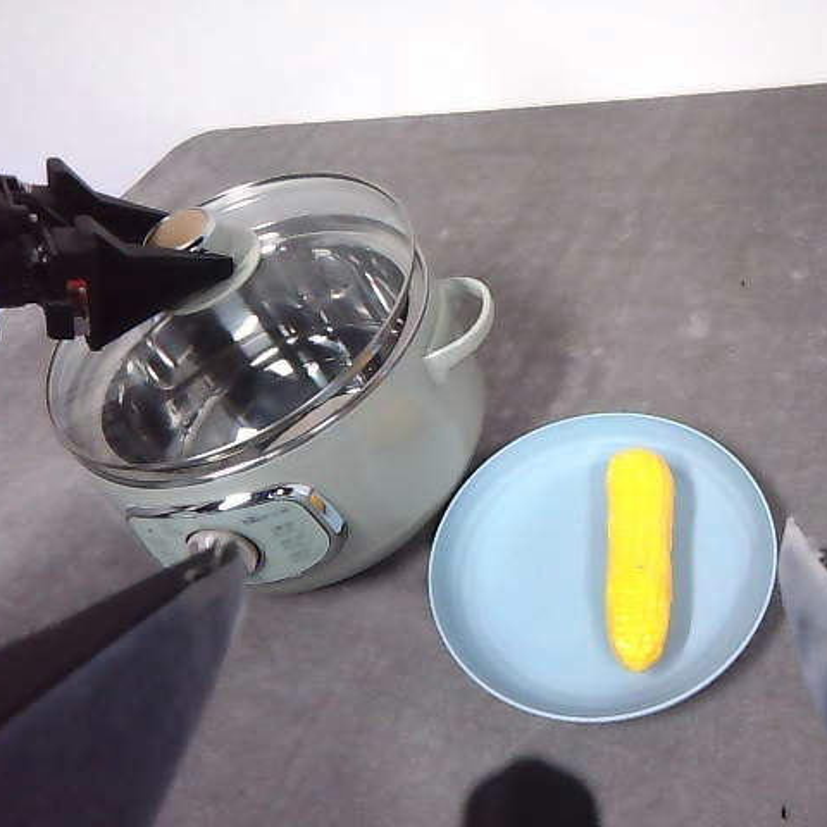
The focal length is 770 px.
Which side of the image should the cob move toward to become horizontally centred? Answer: left
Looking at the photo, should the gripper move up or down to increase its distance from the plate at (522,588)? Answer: up
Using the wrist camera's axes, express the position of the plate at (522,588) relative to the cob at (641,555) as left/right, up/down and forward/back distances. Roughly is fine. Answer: left: 6 centimeters, down: 3 centimeters, forward: 4 centimeters
